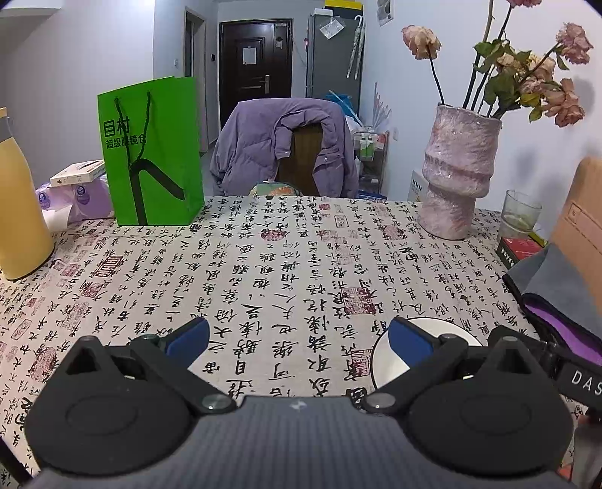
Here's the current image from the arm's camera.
Say the depth of pixel (140, 119). I need it in inches. Round it. Leave out the unit.
Answer: 15
Say the depth of pixel (316, 56). I need it in inches. Round it. Leave out the unit.
Answer: 95
Say the depth of pixel (232, 36). I need it in inches. Round it. Leave out the unit.
Answer: 141
Say the depth of pixel (358, 361). I need it in inches. Round it. Leave out the unit.
Answer: 11
